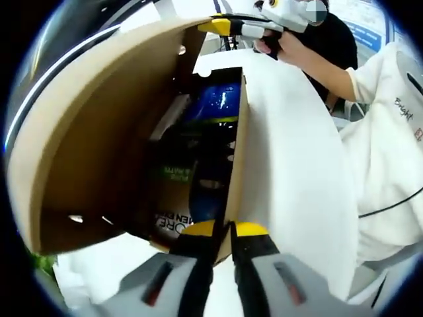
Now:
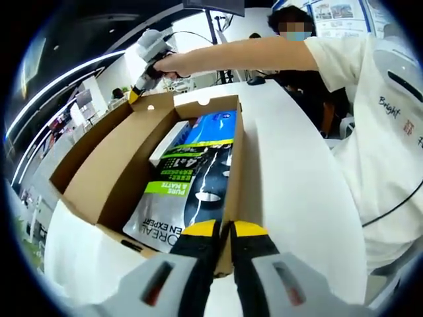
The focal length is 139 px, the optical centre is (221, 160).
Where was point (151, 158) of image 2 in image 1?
[151, 138]
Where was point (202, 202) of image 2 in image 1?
[206, 189]
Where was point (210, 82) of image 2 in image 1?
[213, 48]
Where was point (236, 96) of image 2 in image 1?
[240, 68]
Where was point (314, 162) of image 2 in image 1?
[321, 145]
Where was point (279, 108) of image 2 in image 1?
[288, 81]
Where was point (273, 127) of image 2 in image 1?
[280, 101]
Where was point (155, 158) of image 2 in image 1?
[156, 138]
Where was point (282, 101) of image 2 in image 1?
[290, 73]
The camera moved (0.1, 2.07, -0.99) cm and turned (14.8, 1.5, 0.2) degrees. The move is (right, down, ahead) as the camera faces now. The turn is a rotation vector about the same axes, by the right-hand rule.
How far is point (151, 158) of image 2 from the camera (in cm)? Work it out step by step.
Same point in image 1: (151, 138)
Lens distortion: too large to triangulate
Depth ≈ 20.4 cm
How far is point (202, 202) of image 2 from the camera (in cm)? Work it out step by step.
Same point in image 1: (206, 189)
Lens distortion: small
Corrected for the turn = (206, 189) rotated by (-14.8, -1.5, -0.2) degrees = (201, 230)
Shift in y = 230 − 202 = 28 px
Pixels from centre = 230 − 160 = 70 px
Depth = (focal length × move down − pixels from centre × move ahead) / shift = (139 × 2.07 − 70 × (-0.99)) / 28 = (287.73 − (-69.3)) / 28 = 357.03 / 28 = 12.8 cm
